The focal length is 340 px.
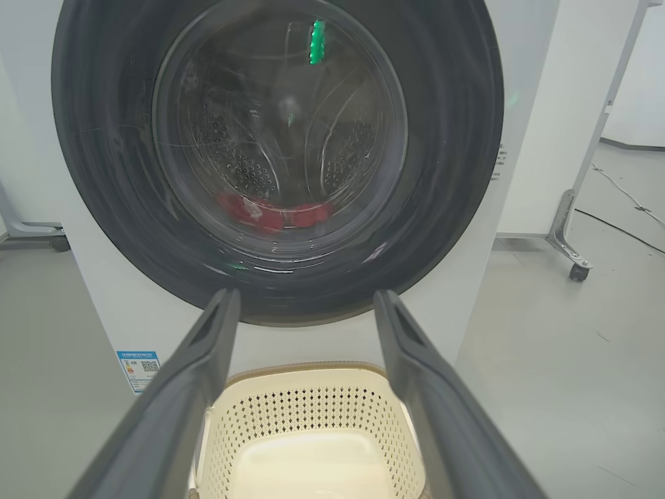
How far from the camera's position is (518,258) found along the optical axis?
3.846 feet

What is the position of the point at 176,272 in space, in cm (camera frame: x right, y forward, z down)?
(-20.7, 43.8, 3.1)

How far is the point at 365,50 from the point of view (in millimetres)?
355

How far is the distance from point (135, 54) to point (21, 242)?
1.14 metres

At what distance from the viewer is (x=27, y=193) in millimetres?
969

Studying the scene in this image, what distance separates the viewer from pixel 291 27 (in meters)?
0.36

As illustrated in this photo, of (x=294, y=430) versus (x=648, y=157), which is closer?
(x=294, y=430)

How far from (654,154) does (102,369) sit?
408.9cm

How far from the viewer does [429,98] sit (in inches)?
14.10

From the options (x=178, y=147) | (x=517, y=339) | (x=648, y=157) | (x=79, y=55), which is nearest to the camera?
(x=79, y=55)

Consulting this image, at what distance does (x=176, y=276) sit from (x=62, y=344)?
19.66 inches

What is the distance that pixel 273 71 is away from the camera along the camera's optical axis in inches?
15.73

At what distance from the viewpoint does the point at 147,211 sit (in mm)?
406

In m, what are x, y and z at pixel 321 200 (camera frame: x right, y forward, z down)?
(-0.014, 0.481, -0.068)

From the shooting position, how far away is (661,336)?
2.718ft

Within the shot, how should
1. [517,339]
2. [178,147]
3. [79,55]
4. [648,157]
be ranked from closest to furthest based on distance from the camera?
[79,55], [178,147], [517,339], [648,157]

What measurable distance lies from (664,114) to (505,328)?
3.29m

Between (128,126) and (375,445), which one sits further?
(375,445)

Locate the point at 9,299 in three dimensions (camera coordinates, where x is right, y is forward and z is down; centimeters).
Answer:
(-85.1, 81.6, 13.1)

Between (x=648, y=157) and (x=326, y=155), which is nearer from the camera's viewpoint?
(x=326, y=155)

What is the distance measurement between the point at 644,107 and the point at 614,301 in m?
2.86

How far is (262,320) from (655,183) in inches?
104.75

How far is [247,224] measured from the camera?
1.615 ft
